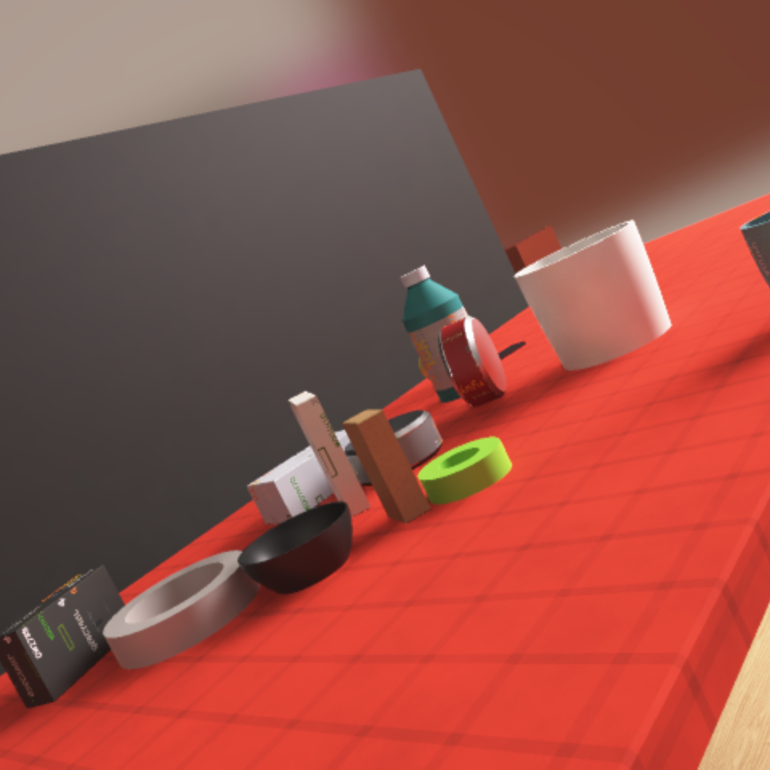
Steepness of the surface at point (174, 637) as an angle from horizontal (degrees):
90°
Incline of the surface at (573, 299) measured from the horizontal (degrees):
87°
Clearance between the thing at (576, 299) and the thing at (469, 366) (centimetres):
5.1 centimetres
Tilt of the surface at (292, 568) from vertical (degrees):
21°
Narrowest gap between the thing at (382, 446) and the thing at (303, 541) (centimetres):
2.7 centimetres
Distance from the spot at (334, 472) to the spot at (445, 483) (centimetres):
10.8 centimetres
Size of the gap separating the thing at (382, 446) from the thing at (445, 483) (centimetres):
0.6 centimetres
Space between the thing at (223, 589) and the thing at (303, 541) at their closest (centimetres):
0.4 centimetres
